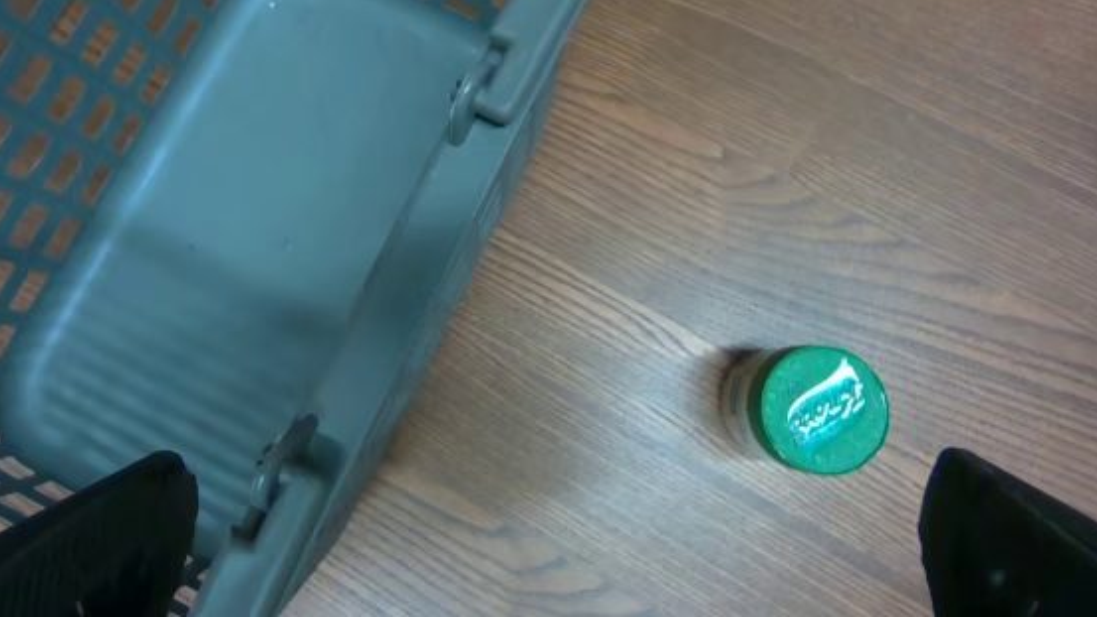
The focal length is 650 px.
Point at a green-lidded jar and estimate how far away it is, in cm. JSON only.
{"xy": [802, 391], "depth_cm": 32.6}
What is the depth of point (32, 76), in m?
0.343
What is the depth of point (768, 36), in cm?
45.4
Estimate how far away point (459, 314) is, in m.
0.424
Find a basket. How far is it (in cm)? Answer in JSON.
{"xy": [229, 88], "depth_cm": 44.3}
